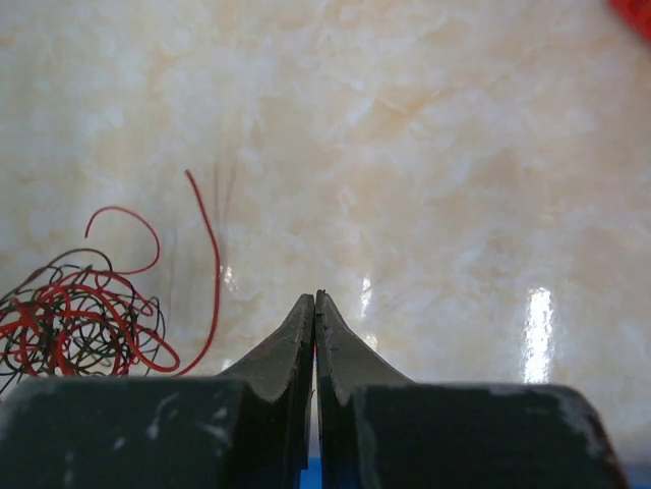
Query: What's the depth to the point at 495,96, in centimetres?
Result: around 26.9 centimetres
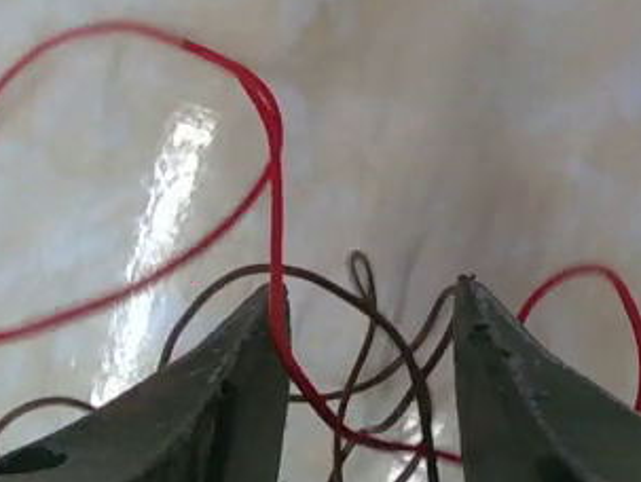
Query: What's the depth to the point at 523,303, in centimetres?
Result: around 18.6 centimetres
